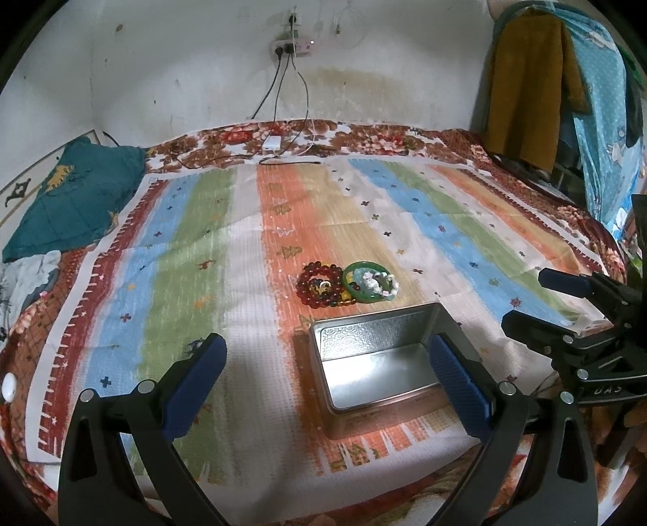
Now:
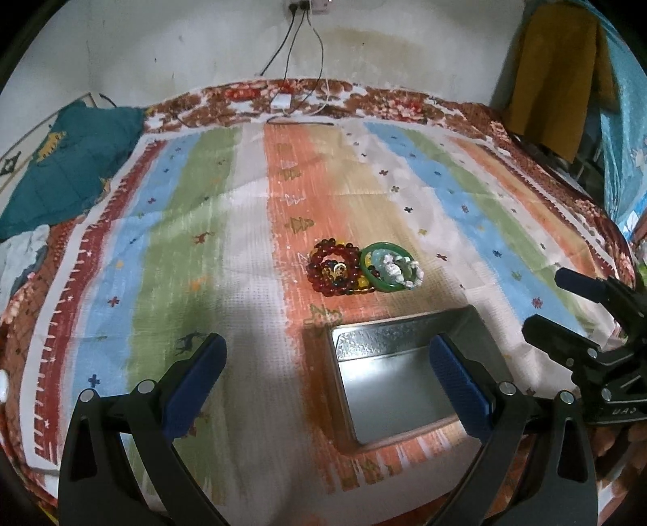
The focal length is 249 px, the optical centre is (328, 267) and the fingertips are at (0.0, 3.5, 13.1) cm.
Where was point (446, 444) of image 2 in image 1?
[429, 430]
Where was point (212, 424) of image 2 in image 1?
[213, 413]
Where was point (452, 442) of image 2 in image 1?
[435, 428]
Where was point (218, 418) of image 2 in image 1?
[219, 407]
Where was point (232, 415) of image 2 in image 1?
[231, 407]
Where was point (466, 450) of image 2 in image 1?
[450, 435]
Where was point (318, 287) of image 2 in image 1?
[306, 300]
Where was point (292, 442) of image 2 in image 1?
[283, 429]
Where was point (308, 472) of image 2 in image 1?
[298, 456]
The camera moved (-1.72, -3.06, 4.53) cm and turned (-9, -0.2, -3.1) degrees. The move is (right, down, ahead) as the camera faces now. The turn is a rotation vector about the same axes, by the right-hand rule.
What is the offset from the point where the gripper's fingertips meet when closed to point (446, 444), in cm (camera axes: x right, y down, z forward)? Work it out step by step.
Same point in image 1: (429, 430)
Lens distortion: too large to triangulate
Estimated depth ≈ 16.7 cm
Right of the camera ≈ 10.9 cm
Down from the camera ≈ 16.3 cm
Offset = (right, down, depth) − fingertips = (10.9, 16.3, 16.7) − (0.0, 3.5, 13.1) = (10.9, 12.8, 3.6) cm
Would closing now pinch that exact spot? no
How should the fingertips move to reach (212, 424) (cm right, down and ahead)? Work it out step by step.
Same point in image 1: (213, 413)
Lens distortion: too large to triangulate
Estimated depth ≈ 16.3 cm
Right of the camera ≈ -9.8 cm
Down from the camera ≈ 13.3 cm
Offset = (right, down, depth) − fingertips = (-9.8, 13.3, 16.3) − (0.0, 3.5, 13.1) = (-9.8, 9.8, 3.2) cm
Would closing now pinch that exact spot? no
